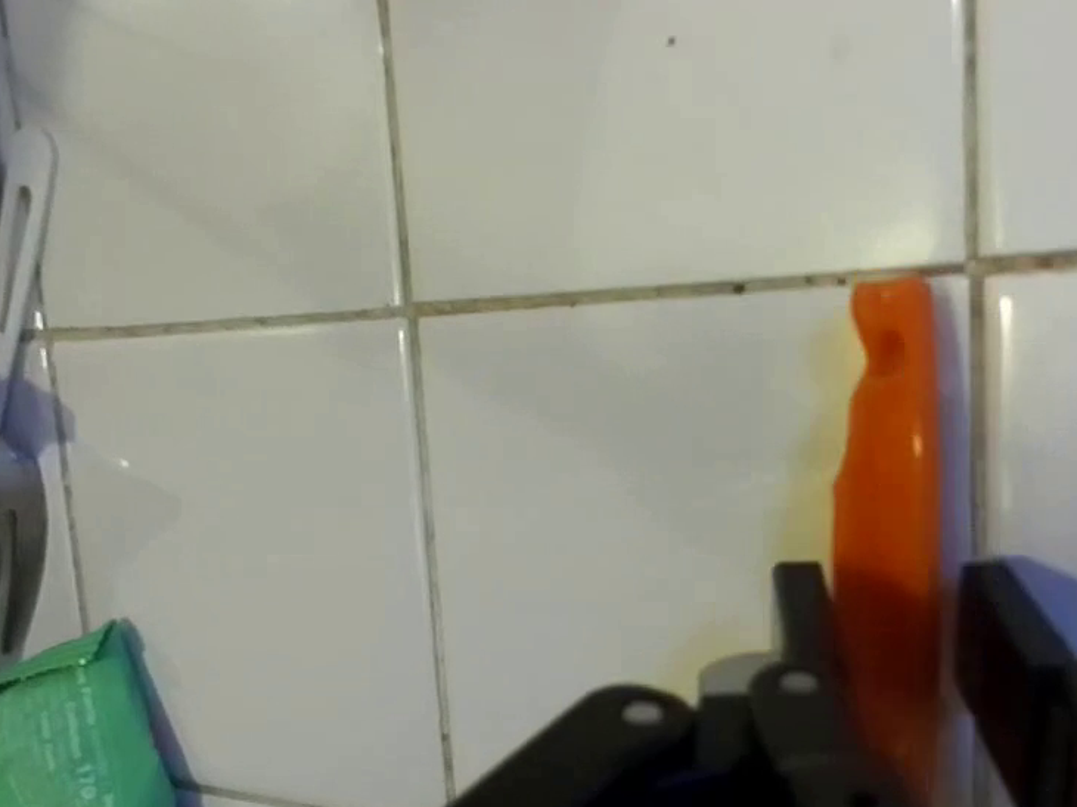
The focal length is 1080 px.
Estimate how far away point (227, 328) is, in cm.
24.1
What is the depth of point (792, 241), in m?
0.18
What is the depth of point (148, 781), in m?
0.26
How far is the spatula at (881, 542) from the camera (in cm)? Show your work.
Physical span ~ 1.7 cm
Endpoints: (831, 542), (942, 542)
Span in pixels = 942 - 831 = 111 px
Distance = focal length * physical span / span in pixels = 1080 * 1.7 / 111 = 16.5 cm
